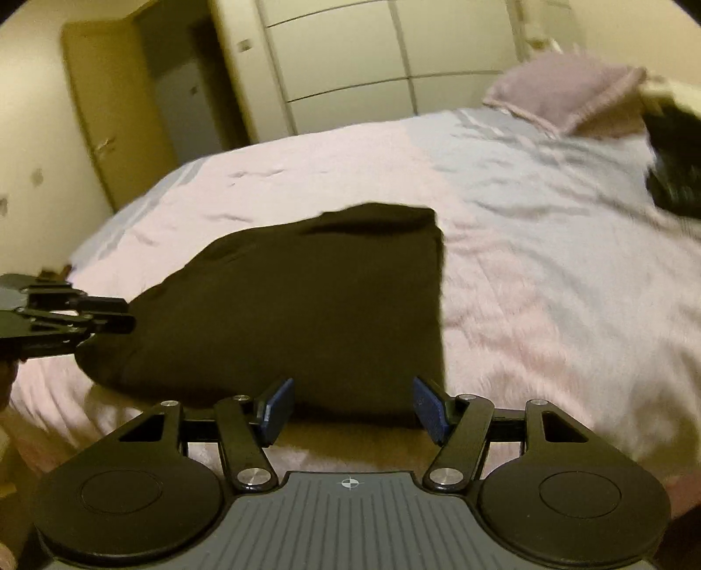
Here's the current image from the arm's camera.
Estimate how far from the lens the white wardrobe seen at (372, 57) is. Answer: ~5.5 feet
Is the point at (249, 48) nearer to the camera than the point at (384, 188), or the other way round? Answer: the point at (384, 188)
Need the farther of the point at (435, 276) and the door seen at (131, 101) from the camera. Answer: the door seen at (131, 101)
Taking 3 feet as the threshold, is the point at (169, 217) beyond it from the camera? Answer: no
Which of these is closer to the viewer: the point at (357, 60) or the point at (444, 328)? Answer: the point at (444, 328)
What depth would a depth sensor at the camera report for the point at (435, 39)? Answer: ~5.1 feet
